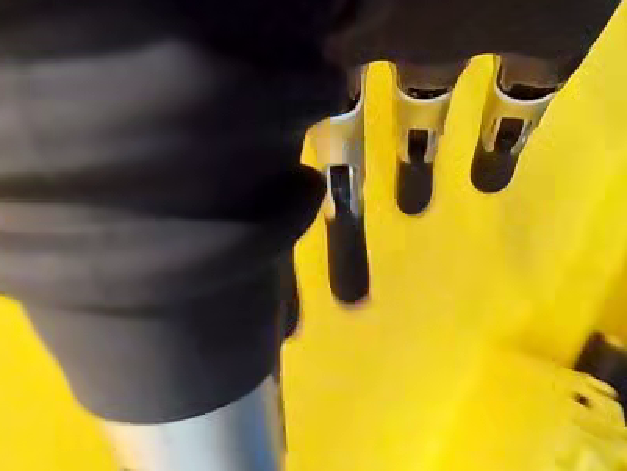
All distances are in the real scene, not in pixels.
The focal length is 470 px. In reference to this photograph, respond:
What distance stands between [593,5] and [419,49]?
2.7 centimetres

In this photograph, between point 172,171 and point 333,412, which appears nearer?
point 172,171

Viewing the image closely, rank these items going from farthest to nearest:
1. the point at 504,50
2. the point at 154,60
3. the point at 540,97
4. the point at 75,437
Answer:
the point at 75,437 → the point at 540,97 → the point at 504,50 → the point at 154,60

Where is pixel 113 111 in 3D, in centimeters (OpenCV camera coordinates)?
(-2.0, -1.2, 5.1)

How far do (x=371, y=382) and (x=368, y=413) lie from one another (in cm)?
1.5

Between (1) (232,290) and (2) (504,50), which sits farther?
(2) (504,50)

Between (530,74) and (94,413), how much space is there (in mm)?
109

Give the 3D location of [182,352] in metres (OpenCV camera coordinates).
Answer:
(-0.017, 0.015, 0.060)

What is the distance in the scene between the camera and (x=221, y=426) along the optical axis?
0.064 m

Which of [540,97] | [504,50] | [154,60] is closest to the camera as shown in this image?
[154,60]

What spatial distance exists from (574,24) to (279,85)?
55 millimetres

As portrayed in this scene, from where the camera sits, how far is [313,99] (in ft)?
0.206

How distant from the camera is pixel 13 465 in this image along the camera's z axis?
0.553 feet

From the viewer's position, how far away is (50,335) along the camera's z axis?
6.2 cm

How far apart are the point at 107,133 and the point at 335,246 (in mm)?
108

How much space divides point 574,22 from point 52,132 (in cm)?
7.8

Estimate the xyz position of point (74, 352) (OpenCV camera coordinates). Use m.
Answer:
(-0.031, 0.015, 0.062)

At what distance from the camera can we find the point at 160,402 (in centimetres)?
6.1

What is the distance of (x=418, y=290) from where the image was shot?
217mm

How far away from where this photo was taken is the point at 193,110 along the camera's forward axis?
0.169 ft

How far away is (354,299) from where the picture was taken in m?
0.178

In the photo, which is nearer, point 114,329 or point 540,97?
point 114,329

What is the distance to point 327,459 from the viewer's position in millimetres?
198
